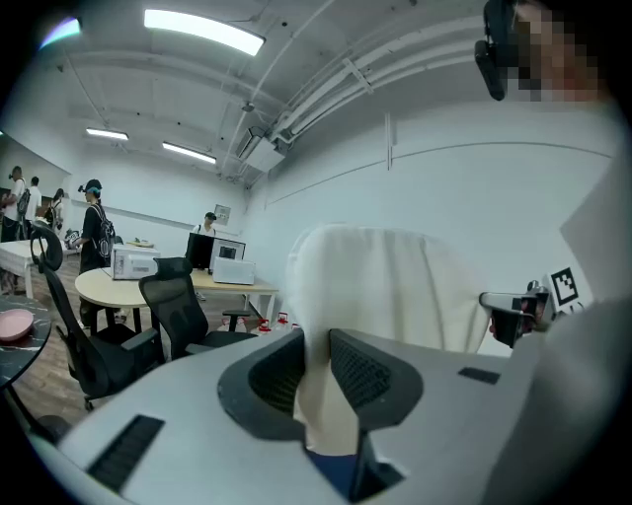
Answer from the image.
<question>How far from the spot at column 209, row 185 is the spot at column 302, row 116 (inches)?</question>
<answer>149.8 inches</answer>
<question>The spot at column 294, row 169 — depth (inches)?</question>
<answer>94.8 inches</answer>
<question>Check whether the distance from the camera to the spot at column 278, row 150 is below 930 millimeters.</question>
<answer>no</answer>
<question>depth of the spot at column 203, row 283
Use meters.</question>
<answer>1.364 meters</answer>
